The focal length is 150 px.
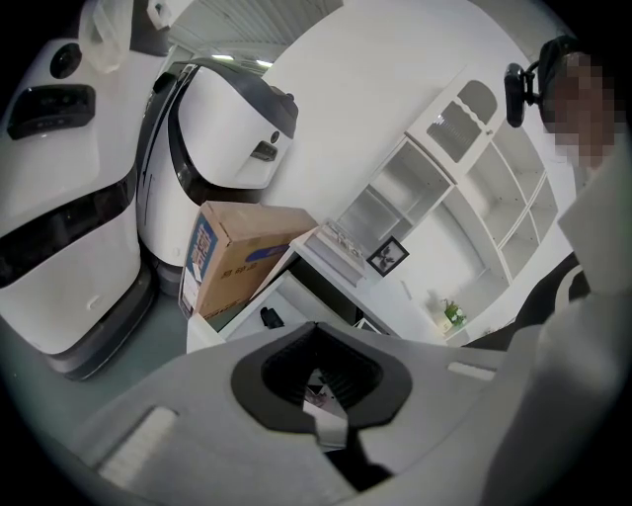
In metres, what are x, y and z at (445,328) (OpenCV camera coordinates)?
(0.806, 0.482, 0.696)

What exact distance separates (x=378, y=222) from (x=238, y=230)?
783 mm

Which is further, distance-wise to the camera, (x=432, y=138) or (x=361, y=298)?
(x=432, y=138)

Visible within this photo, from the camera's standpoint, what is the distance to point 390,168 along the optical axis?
29.54 inches

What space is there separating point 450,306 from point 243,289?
1.161 metres

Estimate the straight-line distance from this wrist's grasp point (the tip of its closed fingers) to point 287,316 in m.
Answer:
0.365

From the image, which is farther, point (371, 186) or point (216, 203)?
point (371, 186)

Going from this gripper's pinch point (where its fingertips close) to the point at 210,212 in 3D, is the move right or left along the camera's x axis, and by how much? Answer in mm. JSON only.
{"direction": "left", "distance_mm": 288}

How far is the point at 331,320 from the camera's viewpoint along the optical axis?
17.71 inches

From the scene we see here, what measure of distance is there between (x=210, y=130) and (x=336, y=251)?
1.809ft

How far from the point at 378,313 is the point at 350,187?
0.724 metres

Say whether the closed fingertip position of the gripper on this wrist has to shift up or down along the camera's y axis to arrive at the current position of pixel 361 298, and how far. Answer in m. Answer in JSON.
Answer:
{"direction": "down", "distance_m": 0.066}

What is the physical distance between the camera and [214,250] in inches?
13.87

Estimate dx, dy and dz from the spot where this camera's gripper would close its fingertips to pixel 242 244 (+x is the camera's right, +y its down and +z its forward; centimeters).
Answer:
(-20.9, -7.3, 26.6)

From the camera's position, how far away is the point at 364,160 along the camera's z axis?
2.497 ft

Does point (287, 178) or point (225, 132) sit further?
point (287, 178)

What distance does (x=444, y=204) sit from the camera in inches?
27.31

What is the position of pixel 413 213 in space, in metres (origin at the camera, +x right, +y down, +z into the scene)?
(0.499, -0.196, 0.681)

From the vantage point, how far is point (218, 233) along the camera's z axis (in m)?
0.335

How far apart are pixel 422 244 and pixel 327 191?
2.229 ft

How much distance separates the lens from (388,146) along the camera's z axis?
2.282 ft

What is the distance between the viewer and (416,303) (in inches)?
29.94

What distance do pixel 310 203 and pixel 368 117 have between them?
64.8cm

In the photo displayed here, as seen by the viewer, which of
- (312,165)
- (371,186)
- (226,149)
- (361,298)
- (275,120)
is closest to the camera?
(361,298)

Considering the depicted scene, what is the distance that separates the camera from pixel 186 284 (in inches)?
19.49

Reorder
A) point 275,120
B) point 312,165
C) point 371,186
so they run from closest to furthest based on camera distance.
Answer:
point 275,120
point 371,186
point 312,165

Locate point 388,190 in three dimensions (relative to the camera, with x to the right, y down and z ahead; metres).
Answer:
(0.423, -0.364, 0.795)
